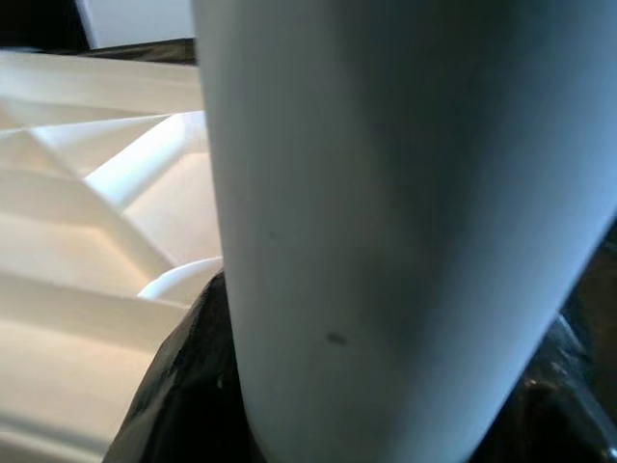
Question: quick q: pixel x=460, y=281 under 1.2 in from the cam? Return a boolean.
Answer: false

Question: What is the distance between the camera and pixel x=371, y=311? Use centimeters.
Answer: 5.1 cm

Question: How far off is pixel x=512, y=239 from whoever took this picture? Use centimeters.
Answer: 4.7 cm

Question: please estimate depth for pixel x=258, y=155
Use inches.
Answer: 1.9 in

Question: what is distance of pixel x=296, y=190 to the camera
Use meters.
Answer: 0.048 m

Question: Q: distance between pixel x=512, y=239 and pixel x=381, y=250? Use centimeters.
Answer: 1.6 cm

